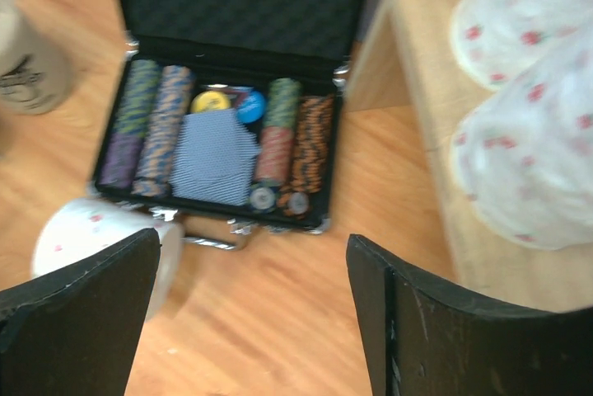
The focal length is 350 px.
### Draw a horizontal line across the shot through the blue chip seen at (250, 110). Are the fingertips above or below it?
Below.

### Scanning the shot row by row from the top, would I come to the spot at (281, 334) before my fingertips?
No.

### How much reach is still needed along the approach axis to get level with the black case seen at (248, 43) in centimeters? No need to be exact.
37 centimeters.

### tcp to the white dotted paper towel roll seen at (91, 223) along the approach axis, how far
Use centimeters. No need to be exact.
13 centimeters.

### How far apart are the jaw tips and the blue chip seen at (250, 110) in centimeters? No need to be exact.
35 centimeters.

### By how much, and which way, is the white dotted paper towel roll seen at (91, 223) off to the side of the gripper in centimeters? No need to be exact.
Left 17 centimeters.

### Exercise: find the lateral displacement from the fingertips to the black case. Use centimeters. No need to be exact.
Left 2 centimeters.

